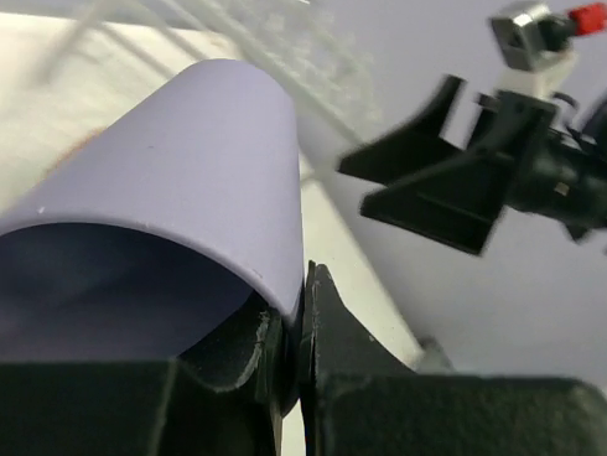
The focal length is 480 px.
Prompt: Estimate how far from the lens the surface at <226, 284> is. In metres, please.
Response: 0.177

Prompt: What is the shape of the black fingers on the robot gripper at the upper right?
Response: Pointed and tapering

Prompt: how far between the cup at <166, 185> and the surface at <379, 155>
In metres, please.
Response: 0.291

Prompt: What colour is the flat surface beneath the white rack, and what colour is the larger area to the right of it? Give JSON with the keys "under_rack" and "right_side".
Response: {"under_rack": "cream", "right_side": "grey"}

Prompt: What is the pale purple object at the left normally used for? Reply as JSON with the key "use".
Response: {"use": "holding drinks"}

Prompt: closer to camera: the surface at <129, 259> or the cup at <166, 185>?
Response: cup at <166, 185>

